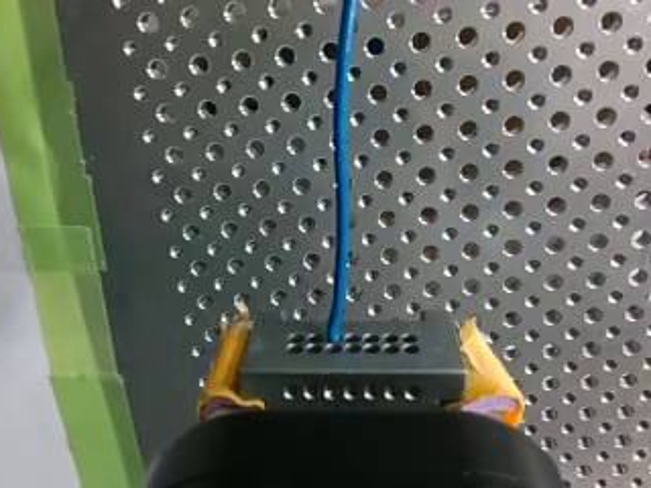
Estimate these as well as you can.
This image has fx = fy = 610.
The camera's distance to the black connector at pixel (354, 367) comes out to 10.9 centimetres.
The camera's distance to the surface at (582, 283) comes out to 30.4 centimetres.
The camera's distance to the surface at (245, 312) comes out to 32.9 centimetres.
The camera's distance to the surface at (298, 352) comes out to 11.3 centimetres.
